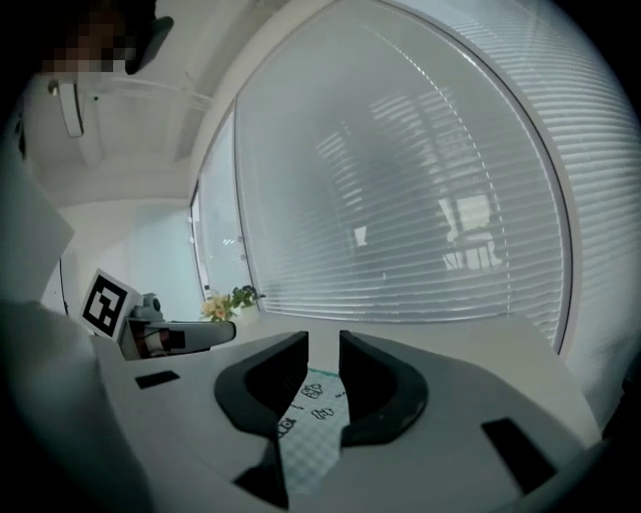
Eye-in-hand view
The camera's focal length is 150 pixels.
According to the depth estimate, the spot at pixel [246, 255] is 74.5 cm from the camera.
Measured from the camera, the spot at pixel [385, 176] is 31.9 cm away.
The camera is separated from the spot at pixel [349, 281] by 41.7 cm.
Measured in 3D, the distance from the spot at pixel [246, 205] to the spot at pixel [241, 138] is 46.5 cm.
